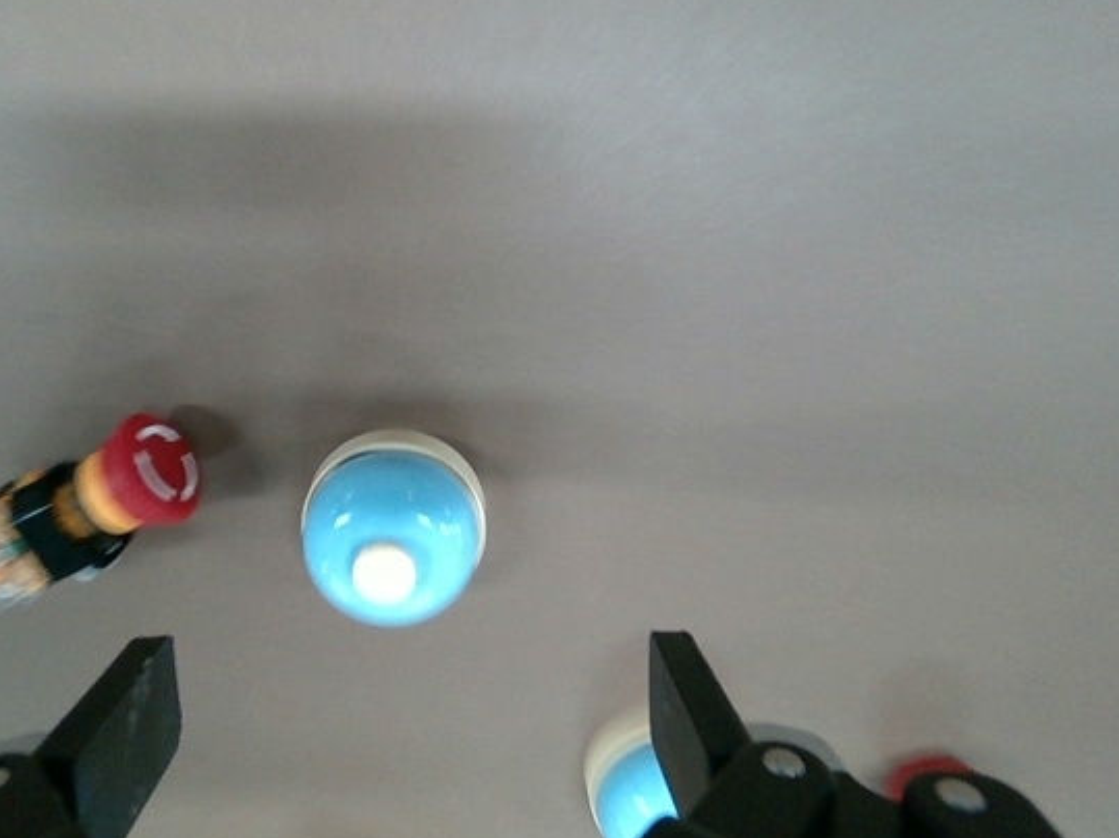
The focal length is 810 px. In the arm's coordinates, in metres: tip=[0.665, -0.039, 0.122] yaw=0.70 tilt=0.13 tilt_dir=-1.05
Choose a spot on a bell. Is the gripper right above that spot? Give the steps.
Bell: at (389, 529)
Going straight down, the gripper lands at: (438, 449)
Offset right in the image ≈ -0.016 m
Offset up in the image ≈ -0.017 m
Image right, in the arm's axes = (cos(yaw), sin(yaw)) = (cos(0.70), sin(0.70)) = (0.765, 0.644)
Image up, in the arm's axes = (-sin(yaw), cos(yaw)) = (-0.644, 0.765)
Move = offset right × image right + offset up × image up = -0.016 × (0.765, 0.644) + (-0.017) × (-0.644, 0.765) = (-0.001, -0.023) m
Target = tip + move = (0.665, -0.039) + (-0.001, -0.023) = (0.664, -0.062) m
Length of the move = √((-0.001)² + (-0.023)²) = 0.023 m
Lined up (within 0.02 m)? 0.023 ≥ 0.02, so no
